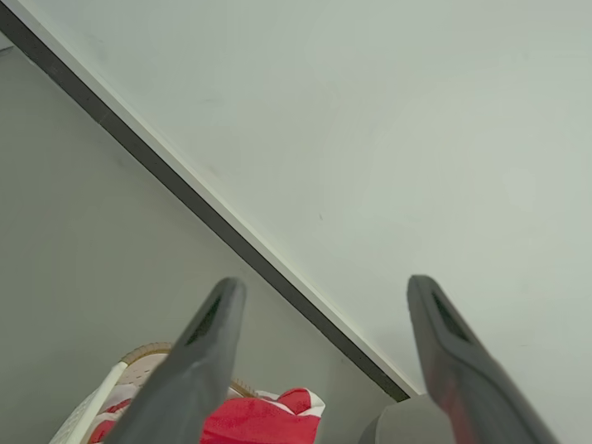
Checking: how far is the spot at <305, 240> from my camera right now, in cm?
Roughly 81.3 cm.
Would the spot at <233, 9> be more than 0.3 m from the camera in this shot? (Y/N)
Y.
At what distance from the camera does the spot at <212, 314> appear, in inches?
It's 3.8 in away.
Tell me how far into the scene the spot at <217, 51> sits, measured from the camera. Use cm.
Maybe 66.2 cm.
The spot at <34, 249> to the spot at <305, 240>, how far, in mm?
approx 453 mm
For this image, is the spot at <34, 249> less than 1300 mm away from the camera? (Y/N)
Y.
